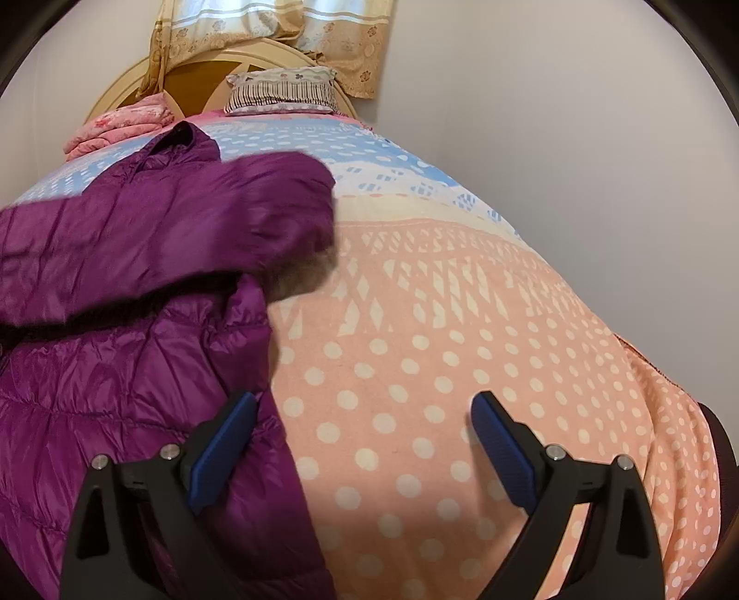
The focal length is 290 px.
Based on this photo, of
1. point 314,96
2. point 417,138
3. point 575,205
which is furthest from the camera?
point 417,138

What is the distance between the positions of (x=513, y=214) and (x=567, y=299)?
1.16 m

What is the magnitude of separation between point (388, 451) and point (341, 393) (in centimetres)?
3.4

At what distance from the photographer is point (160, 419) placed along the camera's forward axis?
96mm

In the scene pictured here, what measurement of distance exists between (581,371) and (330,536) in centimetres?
19.9

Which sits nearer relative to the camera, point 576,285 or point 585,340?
point 585,340

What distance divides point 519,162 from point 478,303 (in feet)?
4.16

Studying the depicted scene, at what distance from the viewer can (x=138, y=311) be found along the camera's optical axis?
0.13 m

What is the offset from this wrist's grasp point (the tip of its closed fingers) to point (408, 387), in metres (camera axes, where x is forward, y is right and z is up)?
(0.007, 0.022, 0.001)

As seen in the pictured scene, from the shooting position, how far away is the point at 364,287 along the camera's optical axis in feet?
0.62

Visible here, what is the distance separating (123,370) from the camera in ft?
0.35

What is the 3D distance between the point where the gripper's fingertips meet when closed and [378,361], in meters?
0.02

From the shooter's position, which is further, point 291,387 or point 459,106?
point 459,106

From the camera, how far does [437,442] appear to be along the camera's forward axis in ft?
0.38

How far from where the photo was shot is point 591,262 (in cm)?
81.3

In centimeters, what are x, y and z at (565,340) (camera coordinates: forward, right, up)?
(18.6, 16.4, -2.0)

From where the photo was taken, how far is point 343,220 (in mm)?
261

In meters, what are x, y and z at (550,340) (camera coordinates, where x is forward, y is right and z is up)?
(0.183, 0.145, -0.019)

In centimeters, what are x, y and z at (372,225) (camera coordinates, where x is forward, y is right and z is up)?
(26.1, 1.0, 8.5)

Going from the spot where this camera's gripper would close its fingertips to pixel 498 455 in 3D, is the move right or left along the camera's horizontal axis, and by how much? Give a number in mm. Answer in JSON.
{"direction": "right", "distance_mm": 47}

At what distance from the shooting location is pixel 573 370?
0.16 meters

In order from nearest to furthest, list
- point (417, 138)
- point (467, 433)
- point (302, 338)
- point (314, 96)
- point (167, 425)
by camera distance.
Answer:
point (167, 425), point (467, 433), point (302, 338), point (314, 96), point (417, 138)

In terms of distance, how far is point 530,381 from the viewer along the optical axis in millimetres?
151

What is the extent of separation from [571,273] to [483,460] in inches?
45.39

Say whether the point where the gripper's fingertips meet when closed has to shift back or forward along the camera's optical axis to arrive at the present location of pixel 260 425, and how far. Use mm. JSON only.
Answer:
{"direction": "back", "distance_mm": 23}

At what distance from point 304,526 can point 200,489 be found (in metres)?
0.04
